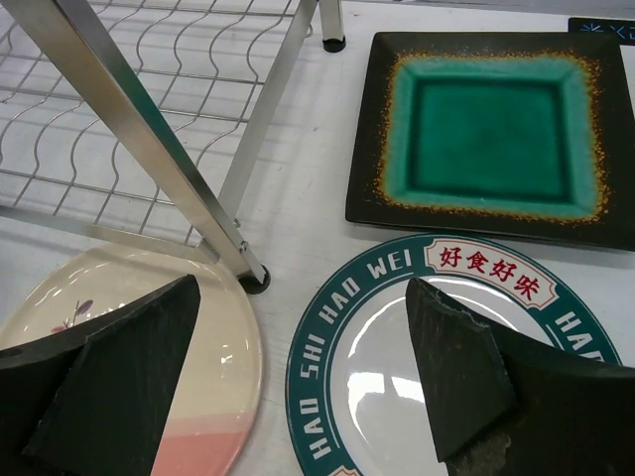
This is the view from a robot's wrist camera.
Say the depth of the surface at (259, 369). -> Close to 0.264 meters.
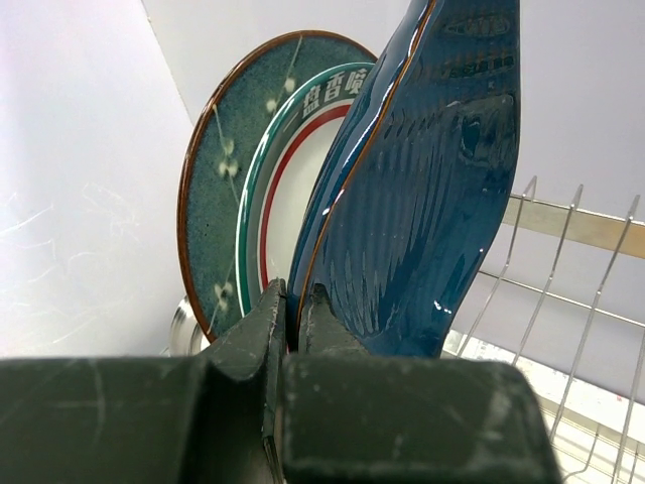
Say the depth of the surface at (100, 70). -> Close to 0.540 meters.
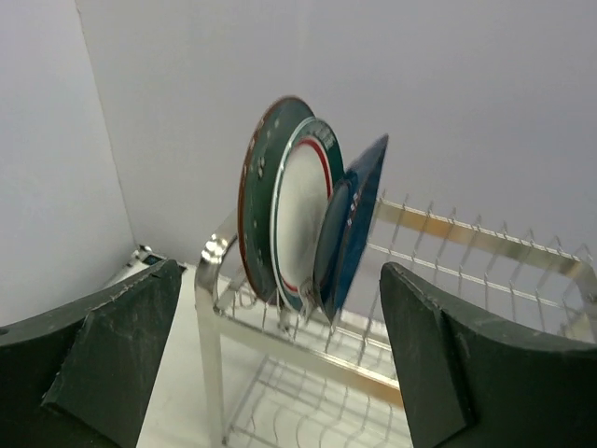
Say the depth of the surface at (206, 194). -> Close to 0.742 meters.
